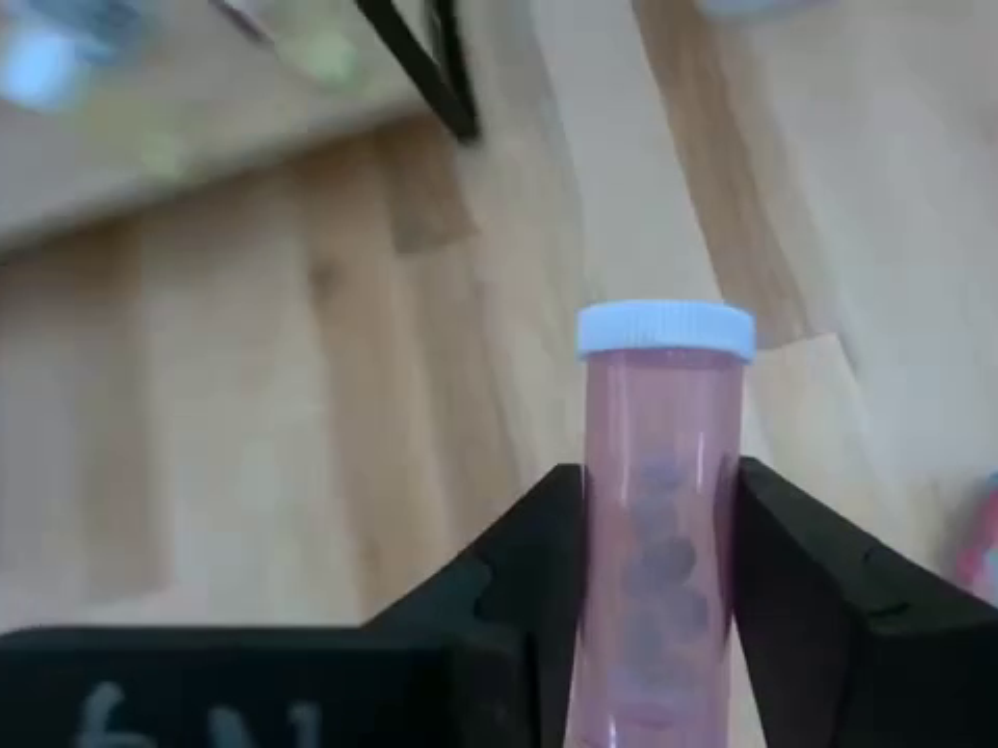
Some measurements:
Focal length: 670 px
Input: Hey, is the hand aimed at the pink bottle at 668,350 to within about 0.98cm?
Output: Nope
